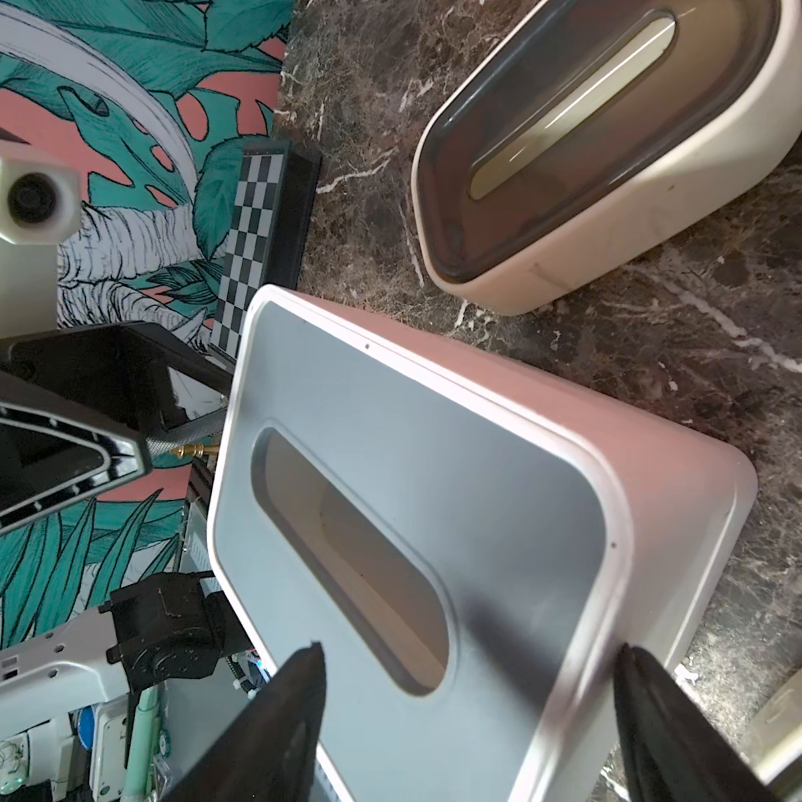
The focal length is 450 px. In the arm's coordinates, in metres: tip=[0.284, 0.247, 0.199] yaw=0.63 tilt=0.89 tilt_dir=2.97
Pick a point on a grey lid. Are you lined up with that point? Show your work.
Grey lid: pixel (566, 43)
Going straight down, the gripper lands at: (487, 659)
Gap right in the picture ≈ -0.028 m, after correcting for the viewing angle (in raw pixels, the point is right of the landing spot)
Gap up in the picture ≈ 0.240 m
Picture right, in the arm's axes = (cos(yaw), sin(yaw)) = (cos(0.63), sin(0.63)) = (0.808, 0.589)
Picture up, in the arm's axes = (-sin(yaw), cos(yaw)) = (-0.589, 0.808)
Move = gap right · picture right + gap up · picture up = -0.028 · (0.808, 0.589) + 0.240 · (-0.589, 0.808) = (-0.164, 0.177) m
New position = tip + move = (0.284, 0.247) + (-0.164, 0.177) = (0.120, 0.424) m
Length of the move = √((-0.164)² + 0.177²) = 0.241 m
Lined up (within 0.02 m)? 0.241 ≥ 0.02, so no
